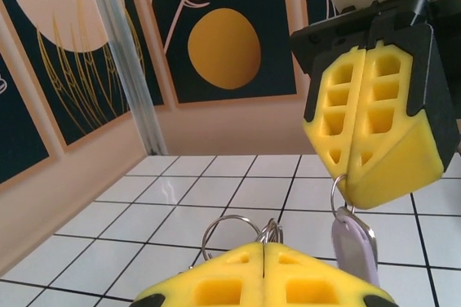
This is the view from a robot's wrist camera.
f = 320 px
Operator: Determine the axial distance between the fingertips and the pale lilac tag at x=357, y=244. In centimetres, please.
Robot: ~1.1 centimetres
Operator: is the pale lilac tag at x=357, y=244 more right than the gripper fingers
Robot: yes
